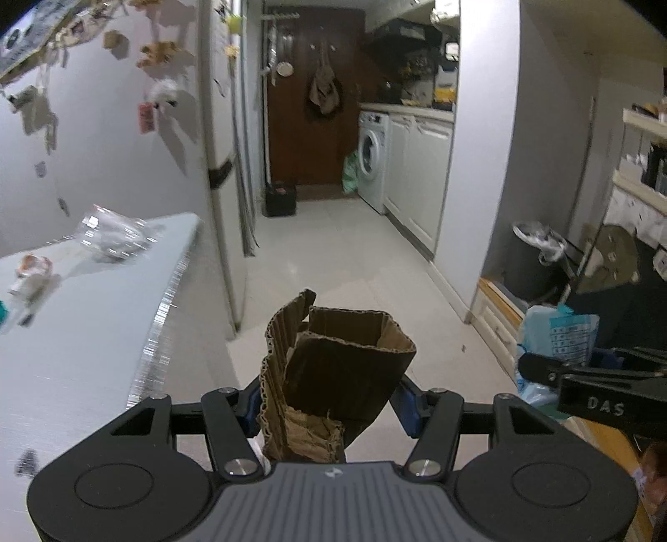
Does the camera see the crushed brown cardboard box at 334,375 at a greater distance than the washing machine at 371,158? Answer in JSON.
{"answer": false}
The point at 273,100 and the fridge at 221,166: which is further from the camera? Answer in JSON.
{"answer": "point at 273,100"}
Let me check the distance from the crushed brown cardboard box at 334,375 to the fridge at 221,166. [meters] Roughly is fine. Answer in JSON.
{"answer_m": 1.1}
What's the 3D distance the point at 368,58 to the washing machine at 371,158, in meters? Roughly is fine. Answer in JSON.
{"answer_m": 1.2}
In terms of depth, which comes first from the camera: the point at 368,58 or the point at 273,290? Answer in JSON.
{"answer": "point at 273,290"}
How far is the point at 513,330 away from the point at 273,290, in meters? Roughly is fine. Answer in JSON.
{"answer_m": 1.2}
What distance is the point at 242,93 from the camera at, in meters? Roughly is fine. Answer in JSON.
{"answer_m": 1.5}
